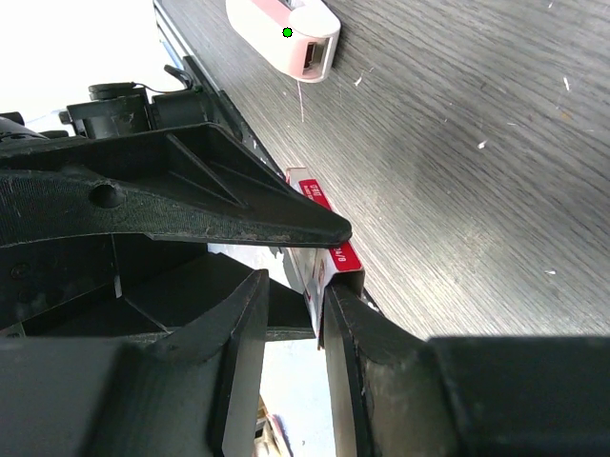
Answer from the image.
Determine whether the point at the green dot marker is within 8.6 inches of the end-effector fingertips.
yes

